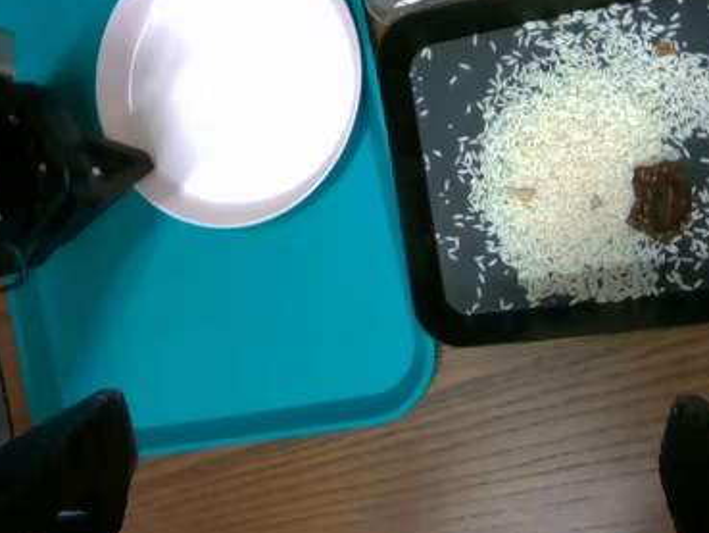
If the end effector travels 19 inches straight along where it's pointed, does it stop short of the teal tray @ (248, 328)? Write 1 for yes and 0 for no.

0

which way to nudge the arm for the teal tray, left or right

left

